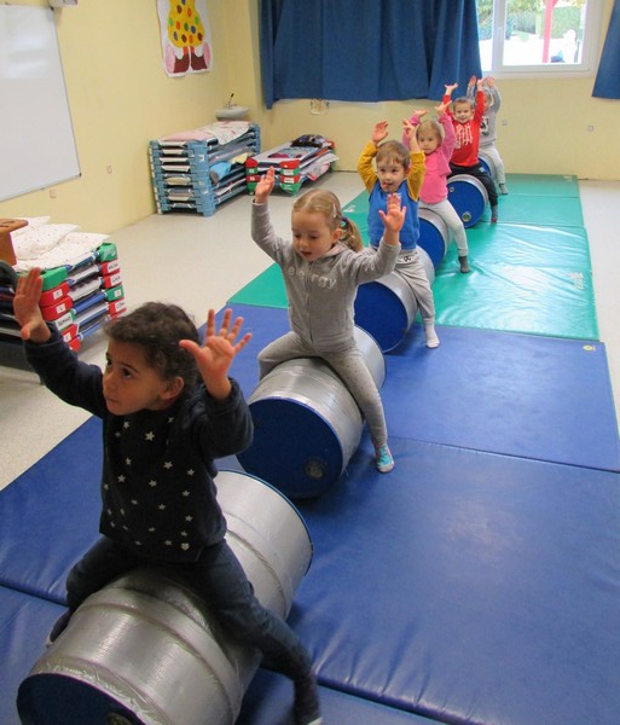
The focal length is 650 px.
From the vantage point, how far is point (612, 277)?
459 cm

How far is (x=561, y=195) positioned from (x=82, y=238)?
4822 mm

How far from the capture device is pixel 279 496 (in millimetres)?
1992

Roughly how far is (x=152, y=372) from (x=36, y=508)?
146cm

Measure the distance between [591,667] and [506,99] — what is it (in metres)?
6.74

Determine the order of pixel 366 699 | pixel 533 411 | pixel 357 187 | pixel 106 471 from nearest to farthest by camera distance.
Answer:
pixel 106 471 < pixel 366 699 < pixel 533 411 < pixel 357 187

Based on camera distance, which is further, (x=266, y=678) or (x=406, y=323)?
(x=406, y=323)

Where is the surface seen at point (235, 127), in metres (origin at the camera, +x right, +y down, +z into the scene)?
(-0.82, -2.56, 7.04)

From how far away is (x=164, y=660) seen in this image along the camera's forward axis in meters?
1.45

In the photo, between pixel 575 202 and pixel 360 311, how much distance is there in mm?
3775

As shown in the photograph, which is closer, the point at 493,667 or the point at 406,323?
the point at 493,667

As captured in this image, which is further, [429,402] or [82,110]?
[82,110]

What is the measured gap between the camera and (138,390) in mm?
1340

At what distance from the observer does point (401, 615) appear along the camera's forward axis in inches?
79.0

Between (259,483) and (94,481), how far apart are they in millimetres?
959

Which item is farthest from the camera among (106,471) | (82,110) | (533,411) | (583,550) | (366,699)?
(82,110)

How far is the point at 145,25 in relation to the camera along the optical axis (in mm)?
6078

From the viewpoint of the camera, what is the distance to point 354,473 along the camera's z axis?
265cm

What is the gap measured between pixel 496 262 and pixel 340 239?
8.68ft

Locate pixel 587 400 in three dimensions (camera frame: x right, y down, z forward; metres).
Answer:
(1.32, 0.18, 3.07)

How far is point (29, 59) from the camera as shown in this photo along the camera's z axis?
4.78m

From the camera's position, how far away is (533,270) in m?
4.67

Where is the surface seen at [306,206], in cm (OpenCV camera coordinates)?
(-1, -57, 234)
